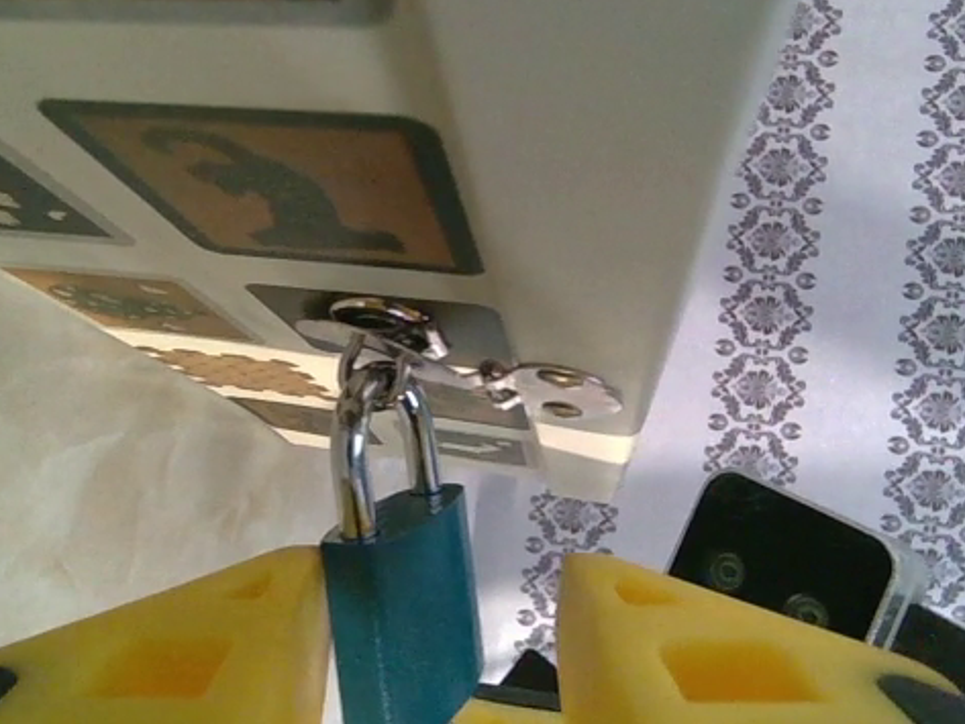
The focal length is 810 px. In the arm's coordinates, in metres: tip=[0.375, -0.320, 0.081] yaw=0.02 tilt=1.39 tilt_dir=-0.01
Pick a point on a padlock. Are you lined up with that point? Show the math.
Padlock: at (400, 618)
Spot straight below the gripper: (427, 588)
Offset right in the image ≈ -0.004 m
Offset up in the image ≈ -0.001 m
Image right, in the arm's axes = (cos(yaw), sin(yaw)) = (cos(0.02), sin(0.02)) = (1.000, 0.020)
Image up, in the arm's axes = (-sin(yaw), cos(yaw)) = (-0.020, 1.000)
Move = offset right * image right + offset up * image up = -0.004 * (1.000, 0.020) + (-0.001) * (-0.020, 1.000) = (-0.004, -0.001) m
Target = tip + move = (0.375, -0.320) + (-0.004, -0.001) = (0.371, -0.321) m
Length of the move = sqrt((-0.004)^2 + (-0.001)^2) = 0.004 m
Lined up (within 0.02 m)? 0.004 < 0.02, so yes
